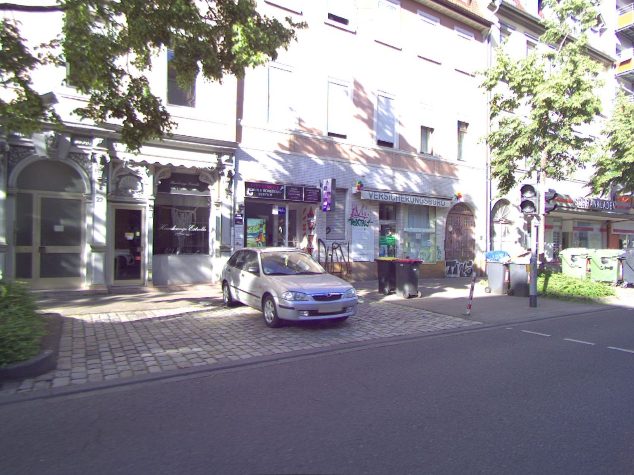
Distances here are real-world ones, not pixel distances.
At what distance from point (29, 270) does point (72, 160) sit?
2976 millimetres

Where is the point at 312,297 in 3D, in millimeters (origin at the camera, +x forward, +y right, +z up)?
(6775, -90, -1007)

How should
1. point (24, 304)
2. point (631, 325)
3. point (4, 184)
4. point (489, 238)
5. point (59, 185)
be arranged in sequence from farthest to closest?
1. point (489, 238)
2. point (59, 185)
3. point (4, 184)
4. point (631, 325)
5. point (24, 304)

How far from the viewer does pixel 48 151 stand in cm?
975

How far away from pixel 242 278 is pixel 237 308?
896 mm

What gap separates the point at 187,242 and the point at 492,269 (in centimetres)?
1147

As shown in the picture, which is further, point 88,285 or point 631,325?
point 88,285

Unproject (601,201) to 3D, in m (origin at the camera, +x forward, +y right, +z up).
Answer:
(23.31, 16.47, 1.99)

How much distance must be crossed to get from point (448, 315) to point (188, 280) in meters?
7.76

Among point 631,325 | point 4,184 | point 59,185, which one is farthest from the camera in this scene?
point 59,185

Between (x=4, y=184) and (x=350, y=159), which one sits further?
(x=350, y=159)

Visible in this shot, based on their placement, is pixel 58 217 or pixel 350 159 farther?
pixel 350 159

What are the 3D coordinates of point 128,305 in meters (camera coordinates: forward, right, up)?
(8.55, -4.21, -1.47)

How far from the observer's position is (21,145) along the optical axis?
955 cm

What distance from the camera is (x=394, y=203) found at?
16694 mm

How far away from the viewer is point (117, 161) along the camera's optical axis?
35.4 ft

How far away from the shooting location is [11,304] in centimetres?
509

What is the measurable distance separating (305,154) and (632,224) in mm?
27056

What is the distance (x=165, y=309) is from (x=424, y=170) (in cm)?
1276

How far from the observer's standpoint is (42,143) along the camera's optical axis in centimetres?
970

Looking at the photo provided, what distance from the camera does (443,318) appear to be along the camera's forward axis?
8003mm

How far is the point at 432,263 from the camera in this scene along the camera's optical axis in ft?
57.9

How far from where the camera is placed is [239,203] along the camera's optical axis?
41.0ft
